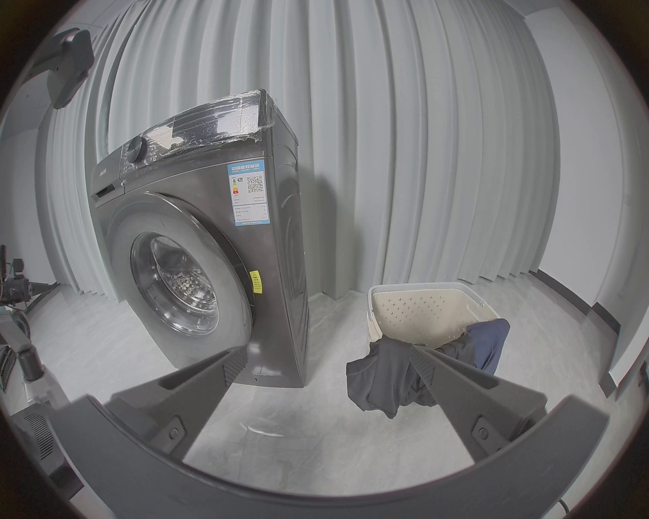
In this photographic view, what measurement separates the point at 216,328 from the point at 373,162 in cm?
89.2

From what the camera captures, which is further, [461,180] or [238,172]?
[461,180]

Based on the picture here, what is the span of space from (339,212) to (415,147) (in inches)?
19.65

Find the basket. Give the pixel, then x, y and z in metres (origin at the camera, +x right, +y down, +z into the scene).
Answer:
[427,308], at (0.376, 0.180, 0.580)

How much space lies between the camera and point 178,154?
232 mm

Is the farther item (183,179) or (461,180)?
(461,180)

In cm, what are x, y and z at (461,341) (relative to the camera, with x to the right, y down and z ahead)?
(33.4, 20.1, 34.0)

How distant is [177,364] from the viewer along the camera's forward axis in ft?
1.69

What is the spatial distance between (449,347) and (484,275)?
124.8 cm

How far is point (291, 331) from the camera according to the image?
419mm

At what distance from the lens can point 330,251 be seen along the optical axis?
36.54 inches

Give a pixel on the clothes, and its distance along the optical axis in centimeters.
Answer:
[405, 368], 31.4 centimeters

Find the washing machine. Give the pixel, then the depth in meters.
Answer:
[195, 236], 0.259 meters

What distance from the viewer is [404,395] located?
1.109ft

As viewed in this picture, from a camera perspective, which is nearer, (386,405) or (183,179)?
(183,179)

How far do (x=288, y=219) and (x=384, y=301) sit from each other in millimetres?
407

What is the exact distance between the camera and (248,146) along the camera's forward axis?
0.24m

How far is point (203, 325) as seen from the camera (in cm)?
42.0

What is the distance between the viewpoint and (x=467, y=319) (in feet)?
1.61

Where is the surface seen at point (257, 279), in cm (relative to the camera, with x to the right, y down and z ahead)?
(-13.8, 4.2, 34.8)
